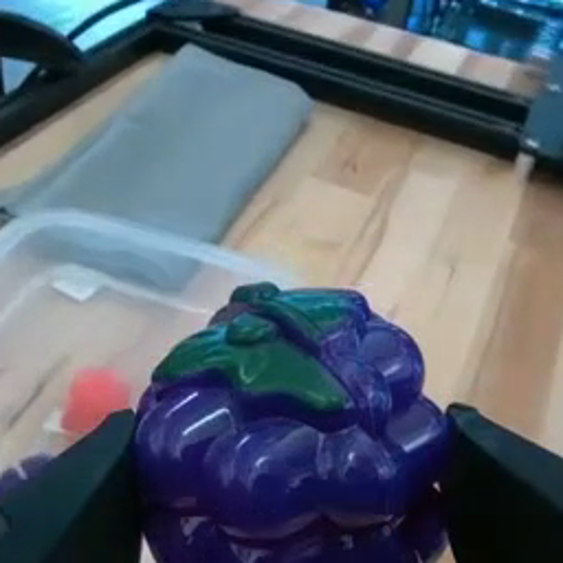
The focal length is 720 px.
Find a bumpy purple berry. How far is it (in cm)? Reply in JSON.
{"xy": [291, 454], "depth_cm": 8.4}
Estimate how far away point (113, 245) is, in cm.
27.5
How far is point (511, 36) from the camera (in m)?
2.464
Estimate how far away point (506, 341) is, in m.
0.376
